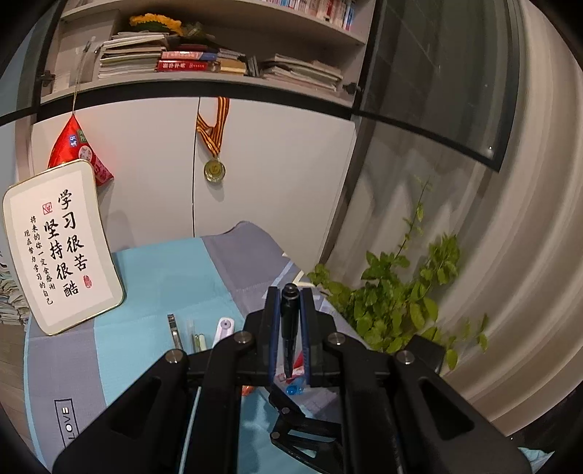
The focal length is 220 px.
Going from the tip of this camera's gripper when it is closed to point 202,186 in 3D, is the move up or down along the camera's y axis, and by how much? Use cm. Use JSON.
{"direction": "up", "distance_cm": 17.8}

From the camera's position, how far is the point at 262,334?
81mm

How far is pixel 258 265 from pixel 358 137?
59.7 cm

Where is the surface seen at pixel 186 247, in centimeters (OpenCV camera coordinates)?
(-22.9, 2.0, 44.3)

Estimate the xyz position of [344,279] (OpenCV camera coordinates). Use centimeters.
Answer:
(24.8, 19.7, 104.0)

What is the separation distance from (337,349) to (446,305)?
69.8 cm

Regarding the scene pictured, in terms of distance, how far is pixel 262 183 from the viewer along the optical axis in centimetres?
66.6

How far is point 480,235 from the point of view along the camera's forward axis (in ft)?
1.542

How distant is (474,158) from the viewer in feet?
1.274

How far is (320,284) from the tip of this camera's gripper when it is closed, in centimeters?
59.5

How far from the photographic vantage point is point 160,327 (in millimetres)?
275

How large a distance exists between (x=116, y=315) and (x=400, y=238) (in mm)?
819

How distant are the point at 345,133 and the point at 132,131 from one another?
0.654m

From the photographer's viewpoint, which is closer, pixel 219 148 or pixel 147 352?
pixel 147 352

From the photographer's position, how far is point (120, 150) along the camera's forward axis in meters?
0.402

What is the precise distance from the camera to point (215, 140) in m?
0.512

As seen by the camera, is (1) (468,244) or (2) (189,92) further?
(1) (468,244)

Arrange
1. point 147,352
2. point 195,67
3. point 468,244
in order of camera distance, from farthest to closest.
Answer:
1. point 468,244
2. point 195,67
3. point 147,352

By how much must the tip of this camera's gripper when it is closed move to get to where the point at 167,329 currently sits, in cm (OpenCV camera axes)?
(-18.7, 10.2, 14.6)

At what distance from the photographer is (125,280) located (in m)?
0.322

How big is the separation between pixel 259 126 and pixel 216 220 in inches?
12.14

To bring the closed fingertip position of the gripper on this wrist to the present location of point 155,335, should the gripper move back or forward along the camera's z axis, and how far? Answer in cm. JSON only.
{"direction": "forward", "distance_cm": 12.9}

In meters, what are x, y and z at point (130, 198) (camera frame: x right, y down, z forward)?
(-0.439, -0.109, 0.484)

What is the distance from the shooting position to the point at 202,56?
15.08 inches

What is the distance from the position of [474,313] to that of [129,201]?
108.4cm

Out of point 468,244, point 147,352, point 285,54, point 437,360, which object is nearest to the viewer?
point 437,360

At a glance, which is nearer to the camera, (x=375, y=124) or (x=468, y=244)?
(x=468, y=244)
